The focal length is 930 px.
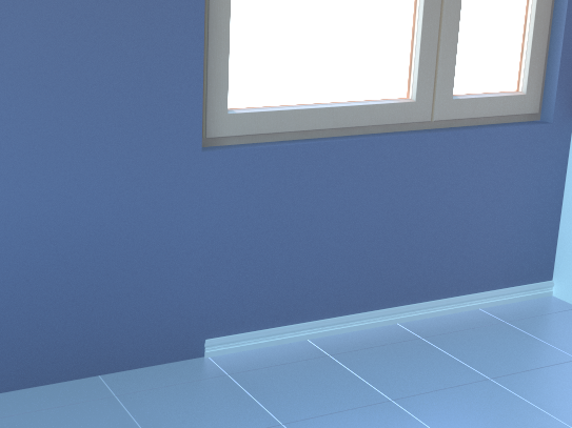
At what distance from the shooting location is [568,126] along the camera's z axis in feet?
12.2

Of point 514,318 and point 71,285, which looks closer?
point 71,285

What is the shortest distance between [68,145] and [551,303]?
82.5 inches

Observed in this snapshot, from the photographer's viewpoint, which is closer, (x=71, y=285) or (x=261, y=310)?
(x=71, y=285)

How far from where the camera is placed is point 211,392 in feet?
9.55

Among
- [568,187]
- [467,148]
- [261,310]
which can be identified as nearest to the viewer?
[261,310]

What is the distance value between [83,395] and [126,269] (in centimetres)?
41

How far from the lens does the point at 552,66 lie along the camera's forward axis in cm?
365

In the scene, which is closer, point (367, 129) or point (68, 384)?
point (68, 384)

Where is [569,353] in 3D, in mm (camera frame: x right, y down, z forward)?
(974, 485, 3365)

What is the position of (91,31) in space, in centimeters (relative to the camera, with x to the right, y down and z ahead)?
(-56, -53, 266)

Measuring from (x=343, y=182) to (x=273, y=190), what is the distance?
0.91 ft

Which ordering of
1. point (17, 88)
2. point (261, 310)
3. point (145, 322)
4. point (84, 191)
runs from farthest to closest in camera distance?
1. point (261, 310)
2. point (145, 322)
3. point (84, 191)
4. point (17, 88)

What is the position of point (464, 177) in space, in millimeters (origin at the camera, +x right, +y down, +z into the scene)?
(649, -136, 3526)

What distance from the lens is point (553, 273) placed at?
390 centimetres

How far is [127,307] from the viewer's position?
2.96 m

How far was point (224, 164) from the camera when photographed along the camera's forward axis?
3.00 meters

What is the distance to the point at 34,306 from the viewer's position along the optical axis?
2795 millimetres

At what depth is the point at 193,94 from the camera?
2880 millimetres

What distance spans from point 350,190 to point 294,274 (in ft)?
1.15

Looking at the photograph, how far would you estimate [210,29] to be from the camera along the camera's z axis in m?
2.90

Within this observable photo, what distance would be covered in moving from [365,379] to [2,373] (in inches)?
45.4

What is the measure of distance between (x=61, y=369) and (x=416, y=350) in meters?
1.23
